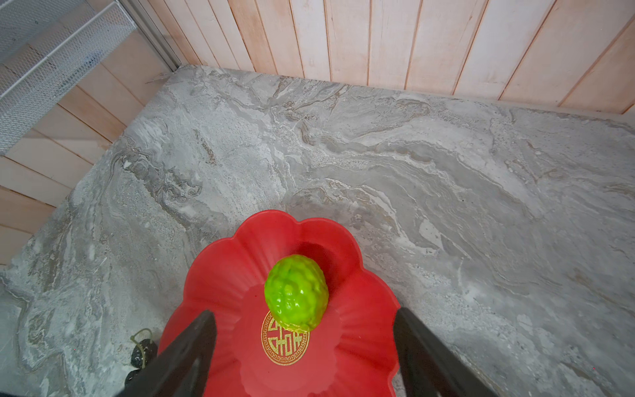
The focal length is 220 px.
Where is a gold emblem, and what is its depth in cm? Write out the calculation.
Position in the image: (285, 345)
Opposite edges: (261, 331), (303, 353)
Apparent size = sqrt((303 - 261)**2 + (353 - 331)**2) = 47 px
True size ~ 5.6 cm
Distance from the camera = focal length * true size / apparent size = 220 * 5.6 / 47 = 26.2 cm
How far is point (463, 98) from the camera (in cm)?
34.4
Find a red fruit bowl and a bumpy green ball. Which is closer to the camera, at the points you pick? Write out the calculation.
Red fruit bowl: pixel (336, 360), depth ~ 23.8 cm
Bumpy green ball: pixel (296, 290), depth ~ 21.1 cm
Compare the depths: 21.1 < 23.8
Closer to the camera: bumpy green ball
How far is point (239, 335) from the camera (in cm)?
27.4
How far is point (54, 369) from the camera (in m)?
0.318
